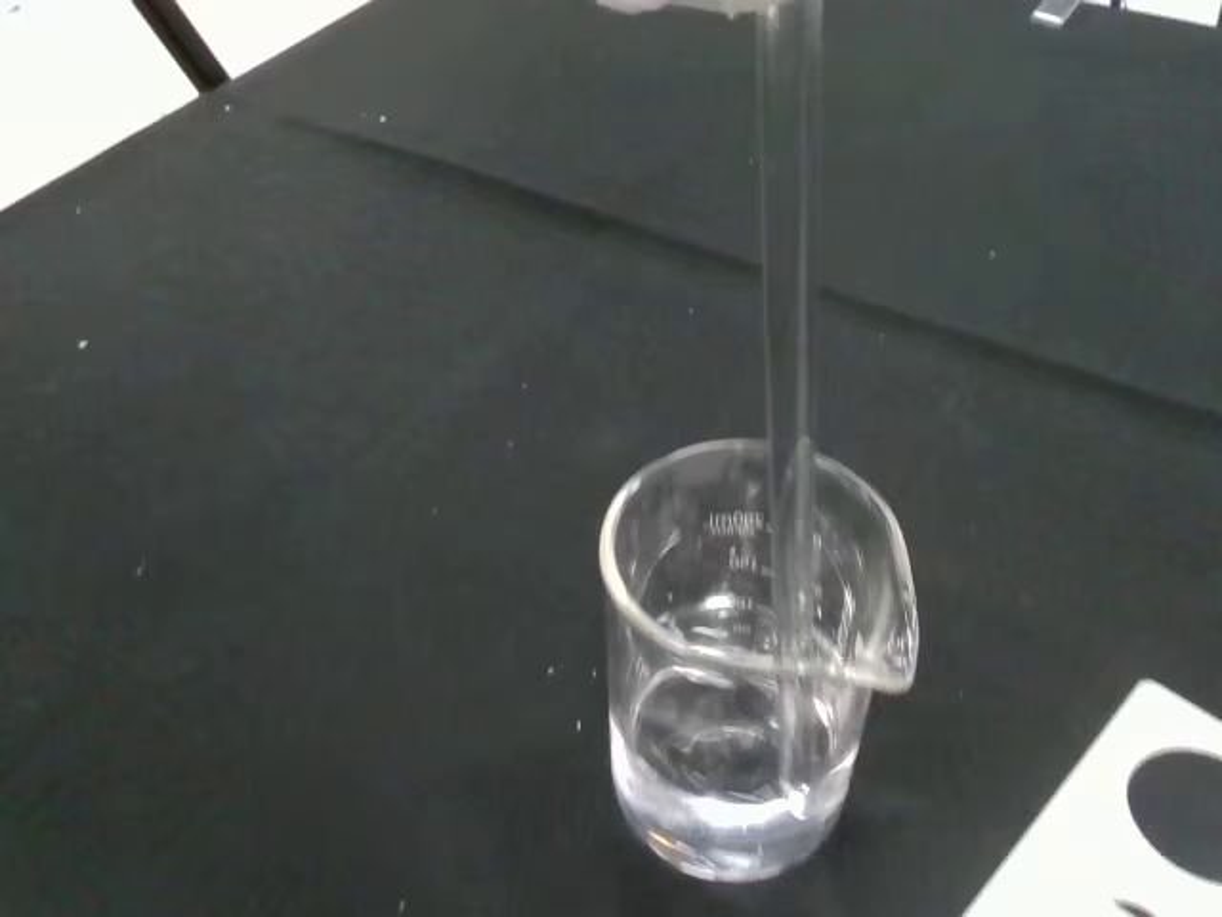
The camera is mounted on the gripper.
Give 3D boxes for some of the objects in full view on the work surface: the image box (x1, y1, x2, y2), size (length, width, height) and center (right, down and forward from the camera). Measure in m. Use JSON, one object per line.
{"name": "clear glass beaker", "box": [600, 439, 918, 881], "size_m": [0.065, 0.063, 0.095], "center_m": [0.032, 0.053, 0.291]}

